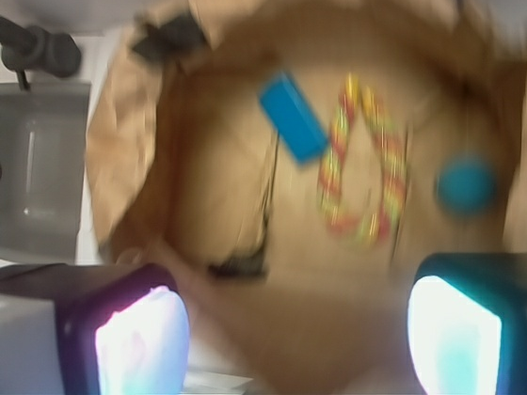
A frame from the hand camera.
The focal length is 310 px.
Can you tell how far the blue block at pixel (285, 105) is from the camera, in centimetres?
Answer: 23.2 cm from the camera.
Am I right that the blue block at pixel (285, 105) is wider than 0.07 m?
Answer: No.
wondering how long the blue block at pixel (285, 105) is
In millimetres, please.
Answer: Roughly 67 mm.
